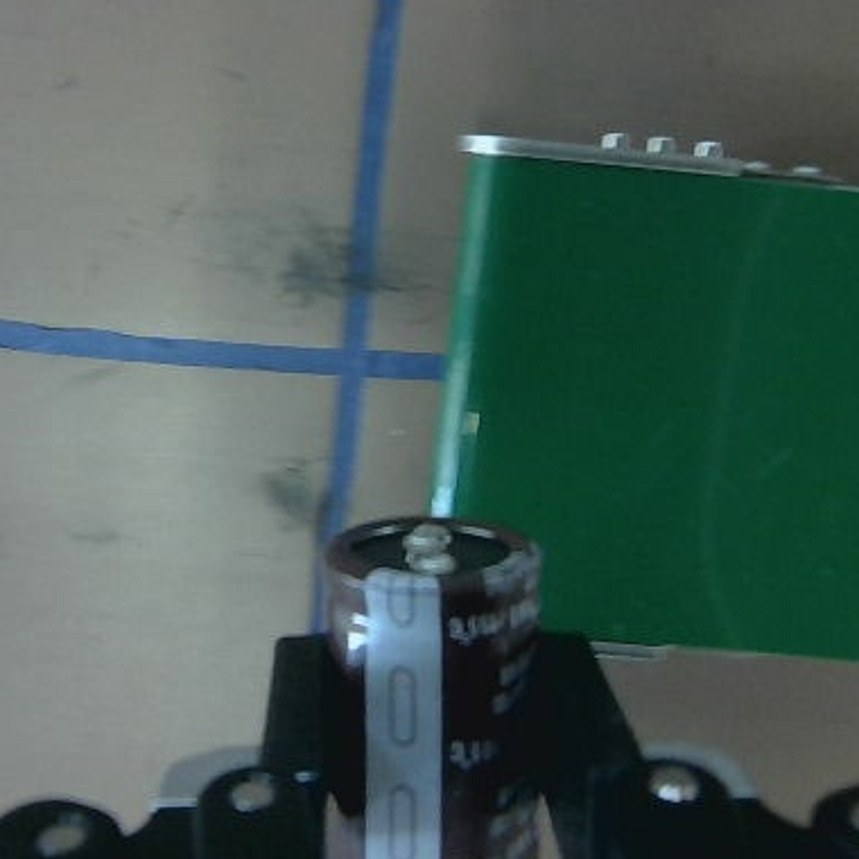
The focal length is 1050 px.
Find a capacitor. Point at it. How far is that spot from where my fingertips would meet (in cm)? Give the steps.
Where the fingertips would meet: pixel (428, 700), depth ≈ 16.0 cm
Capacitor: pixel (428, 597), depth ≈ 13.2 cm
Forward = object depth - fingertip depth = 13.2 - 16.0 = -2.8 cm
Right of the fingertips ≈ -0.2 cm
Down from the fingertips ≈ -2.3 cm
Distance = √(forward² + right² + down²) = √((-2.8)² + (-0.2)² + (-2.3)²) = 3.6 cm
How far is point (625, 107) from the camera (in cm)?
38.4
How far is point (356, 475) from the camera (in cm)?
40.1
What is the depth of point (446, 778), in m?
0.13
